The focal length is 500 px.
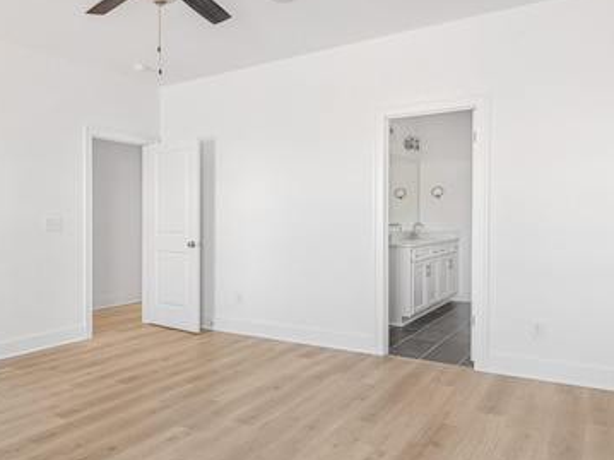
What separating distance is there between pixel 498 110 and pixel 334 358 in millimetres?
2396

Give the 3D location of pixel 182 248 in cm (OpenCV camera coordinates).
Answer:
(-140, 21, 536)

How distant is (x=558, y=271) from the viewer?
394 cm

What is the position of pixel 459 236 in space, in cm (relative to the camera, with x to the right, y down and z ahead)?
(218, 12, 768)

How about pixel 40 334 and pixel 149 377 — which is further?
pixel 40 334

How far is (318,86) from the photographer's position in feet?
16.1

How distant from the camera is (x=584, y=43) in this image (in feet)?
12.8

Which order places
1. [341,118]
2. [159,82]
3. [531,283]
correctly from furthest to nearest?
1. [159,82]
2. [341,118]
3. [531,283]

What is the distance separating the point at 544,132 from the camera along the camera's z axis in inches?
158

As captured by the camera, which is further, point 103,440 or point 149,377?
point 149,377

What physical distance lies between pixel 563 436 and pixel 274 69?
3.95m

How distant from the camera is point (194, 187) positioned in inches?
208

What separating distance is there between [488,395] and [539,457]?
0.90 m

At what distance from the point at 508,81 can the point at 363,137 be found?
3.93 feet

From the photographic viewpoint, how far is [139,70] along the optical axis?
16.5 ft

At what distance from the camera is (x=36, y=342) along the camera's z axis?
4.32 m

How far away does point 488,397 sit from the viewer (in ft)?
11.5

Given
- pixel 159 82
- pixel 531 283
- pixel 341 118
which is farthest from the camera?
pixel 159 82

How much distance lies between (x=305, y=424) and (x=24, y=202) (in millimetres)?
3227

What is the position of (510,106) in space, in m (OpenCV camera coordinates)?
(1.51, -0.92, 4.11)

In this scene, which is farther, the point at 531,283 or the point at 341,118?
the point at 341,118

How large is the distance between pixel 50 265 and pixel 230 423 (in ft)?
8.87

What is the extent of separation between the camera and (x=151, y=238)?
223 inches
